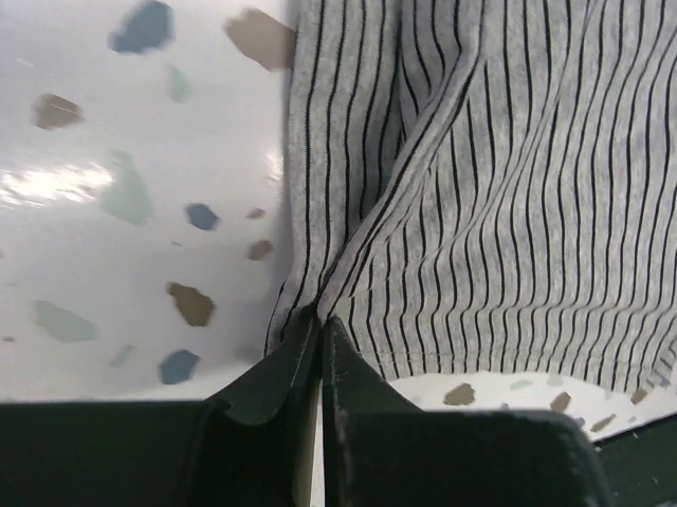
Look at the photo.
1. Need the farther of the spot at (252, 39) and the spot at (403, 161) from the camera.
spot at (403, 161)
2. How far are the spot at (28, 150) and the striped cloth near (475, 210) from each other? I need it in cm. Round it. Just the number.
13
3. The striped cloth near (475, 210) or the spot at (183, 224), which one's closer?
spot at (183, 224)
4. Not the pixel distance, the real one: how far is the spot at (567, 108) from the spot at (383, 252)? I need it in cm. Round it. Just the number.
8
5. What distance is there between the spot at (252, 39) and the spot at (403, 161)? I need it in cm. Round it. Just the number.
5
